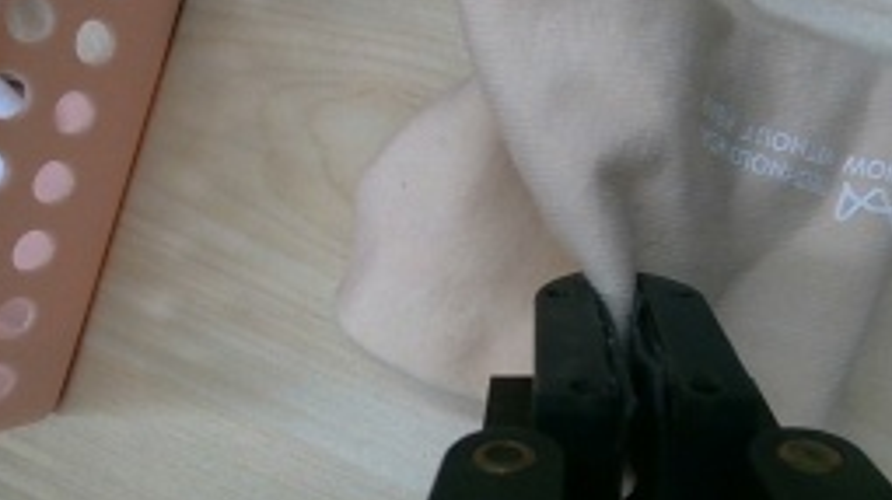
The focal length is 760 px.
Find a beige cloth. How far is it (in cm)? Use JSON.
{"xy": [795, 131], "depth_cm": 11.6}
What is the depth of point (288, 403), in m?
0.170
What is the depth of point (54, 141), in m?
0.152
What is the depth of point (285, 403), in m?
0.170
